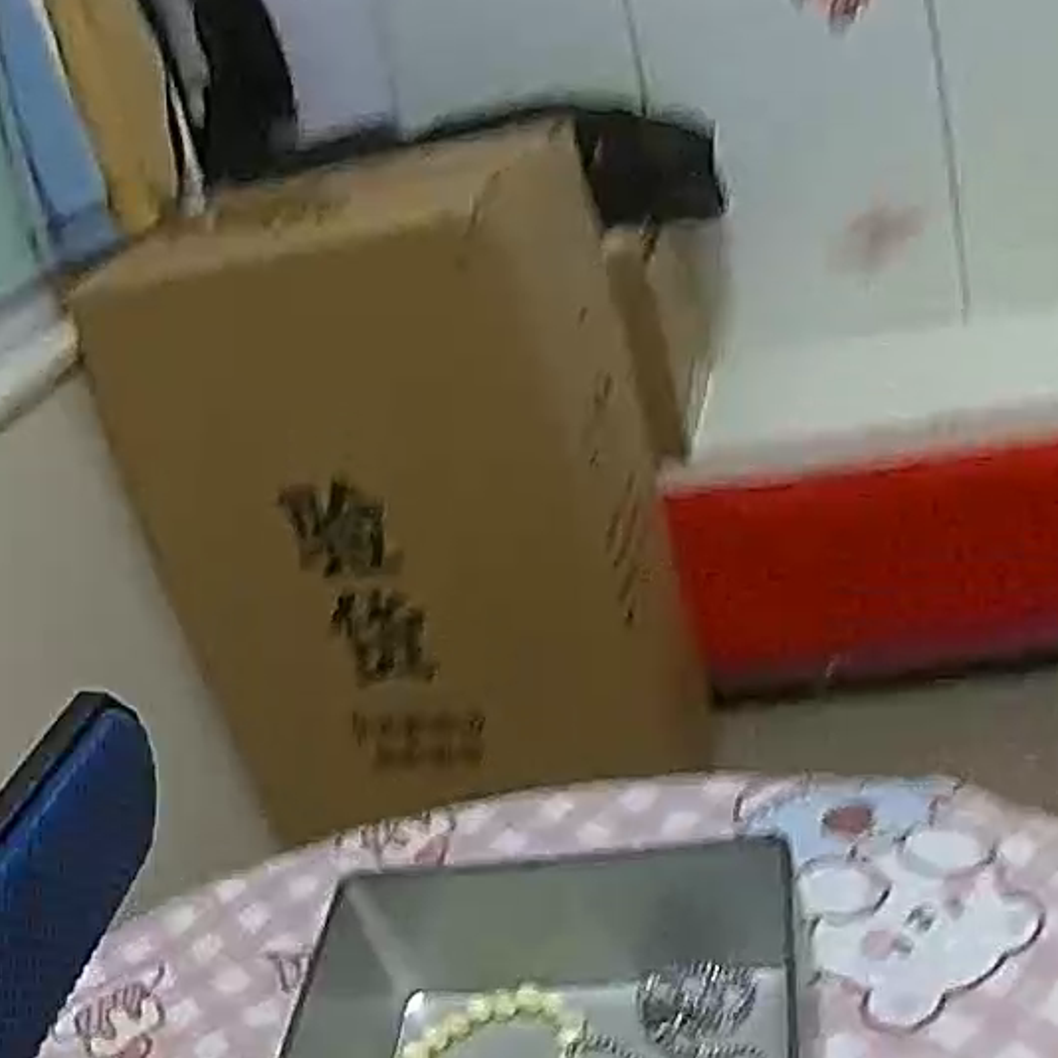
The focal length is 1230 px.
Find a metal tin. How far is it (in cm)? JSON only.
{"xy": [407, 946], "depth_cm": 36.8}
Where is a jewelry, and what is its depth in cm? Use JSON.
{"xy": [561, 1017], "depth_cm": 35.8}
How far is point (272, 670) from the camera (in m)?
1.174
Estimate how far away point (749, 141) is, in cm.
161.2
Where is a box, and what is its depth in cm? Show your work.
Pixel: (660, 266)
Edge pixels: (656, 226), (667, 457)
Size in pixels = √((667 − 656)² + (457 − 226)²) = 231 px
True size ≈ 27.5 cm
Distance from the camera = focal length × true size ÷ size in pixels = 1230 × 27.5 ÷ 231 = 146.4 cm
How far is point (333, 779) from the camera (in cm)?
122.0
